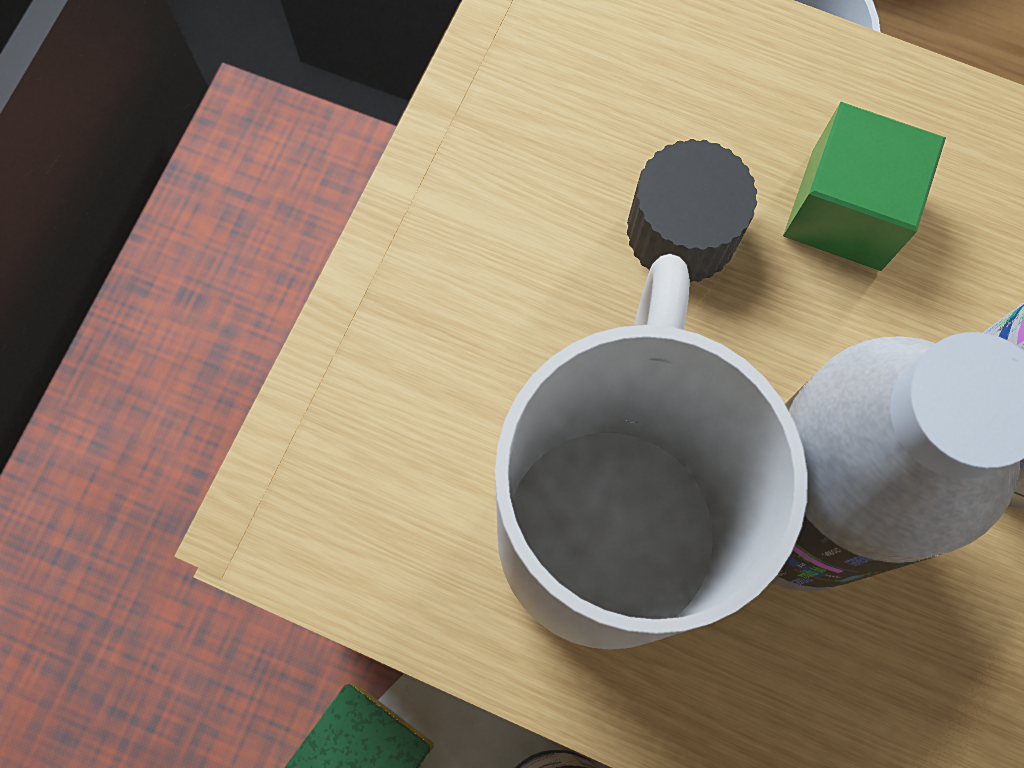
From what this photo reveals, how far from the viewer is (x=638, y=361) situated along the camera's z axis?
290mm

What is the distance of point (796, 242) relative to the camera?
0.40m

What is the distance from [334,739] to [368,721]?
23 millimetres

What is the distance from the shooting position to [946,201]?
0.40 meters

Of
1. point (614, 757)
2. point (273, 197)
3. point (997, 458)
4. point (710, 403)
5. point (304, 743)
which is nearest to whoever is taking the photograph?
point (997, 458)

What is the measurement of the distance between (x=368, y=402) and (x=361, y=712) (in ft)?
1.12

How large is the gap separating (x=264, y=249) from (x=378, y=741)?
354 millimetres

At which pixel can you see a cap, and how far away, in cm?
(692,207), 36.4 cm

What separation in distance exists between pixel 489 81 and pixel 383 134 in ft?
1.35

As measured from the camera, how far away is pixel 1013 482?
265 mm

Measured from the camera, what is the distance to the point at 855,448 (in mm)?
255

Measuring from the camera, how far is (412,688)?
0.70 metres

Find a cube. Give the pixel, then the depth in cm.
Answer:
(864, 187), 36.0 cm

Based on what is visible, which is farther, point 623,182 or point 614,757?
point 623,182

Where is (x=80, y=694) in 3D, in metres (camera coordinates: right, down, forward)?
(-0.279, 0.201, 0.697)

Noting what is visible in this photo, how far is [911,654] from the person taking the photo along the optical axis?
355 millimetres

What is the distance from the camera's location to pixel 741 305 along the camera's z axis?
388 millimetres

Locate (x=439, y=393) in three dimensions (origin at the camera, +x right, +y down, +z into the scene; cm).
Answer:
(-2.5, 0.3, 37.8)

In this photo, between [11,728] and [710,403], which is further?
[11,728]
